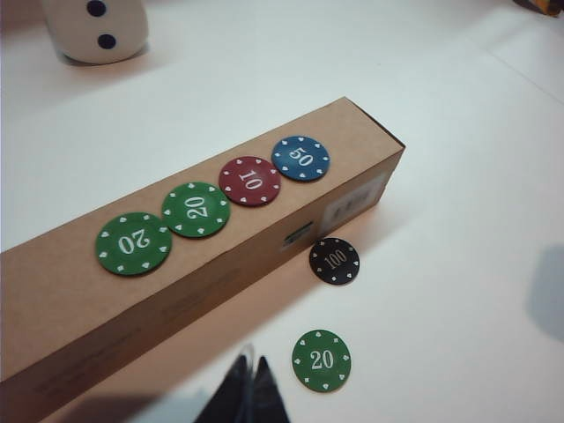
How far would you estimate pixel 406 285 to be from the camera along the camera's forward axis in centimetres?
30.1

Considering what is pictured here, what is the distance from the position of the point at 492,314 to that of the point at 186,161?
268 millimetres

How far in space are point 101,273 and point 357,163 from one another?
17.0cm

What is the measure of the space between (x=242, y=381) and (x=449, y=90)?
432mm

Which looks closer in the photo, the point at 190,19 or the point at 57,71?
the point at 57,71

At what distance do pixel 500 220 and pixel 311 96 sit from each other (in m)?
0.211

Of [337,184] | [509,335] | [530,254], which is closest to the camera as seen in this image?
[337,184]

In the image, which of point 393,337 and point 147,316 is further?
point 393,337

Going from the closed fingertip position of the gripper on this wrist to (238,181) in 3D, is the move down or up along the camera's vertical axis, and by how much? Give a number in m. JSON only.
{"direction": "up", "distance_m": 0.057}

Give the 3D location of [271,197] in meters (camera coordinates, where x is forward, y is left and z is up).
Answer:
(0.244, 0.011, 0.009)

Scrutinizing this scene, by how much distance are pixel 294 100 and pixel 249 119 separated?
0.053 meters

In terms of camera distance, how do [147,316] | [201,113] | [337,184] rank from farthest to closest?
[201,113], [337,184], [147,316]

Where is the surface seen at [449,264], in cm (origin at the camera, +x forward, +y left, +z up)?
(31.6, -12.6, -4.1)

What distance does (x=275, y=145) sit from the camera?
0.879 feet

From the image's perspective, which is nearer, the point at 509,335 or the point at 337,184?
the point at 337,184

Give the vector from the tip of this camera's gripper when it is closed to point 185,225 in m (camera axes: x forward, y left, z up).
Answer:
(0.131, 0.049, 0.031)

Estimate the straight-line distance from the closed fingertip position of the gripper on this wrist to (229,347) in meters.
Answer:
0.174

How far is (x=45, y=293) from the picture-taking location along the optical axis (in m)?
0.198

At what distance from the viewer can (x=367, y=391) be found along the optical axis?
0.255m

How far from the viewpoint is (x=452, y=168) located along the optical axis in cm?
37.4

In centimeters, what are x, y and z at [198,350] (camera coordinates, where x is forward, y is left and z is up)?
(25.6, 5.8, -8.8)

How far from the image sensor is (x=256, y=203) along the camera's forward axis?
24.0cm

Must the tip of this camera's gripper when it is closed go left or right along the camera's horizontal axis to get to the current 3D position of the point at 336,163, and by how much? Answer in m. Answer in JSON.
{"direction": "right", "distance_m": 0.041}

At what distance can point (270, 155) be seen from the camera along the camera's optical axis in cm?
26.5

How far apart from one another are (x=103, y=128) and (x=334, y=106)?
0.656 ft

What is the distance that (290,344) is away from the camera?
0.266 m

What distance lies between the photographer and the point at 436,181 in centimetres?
36.2
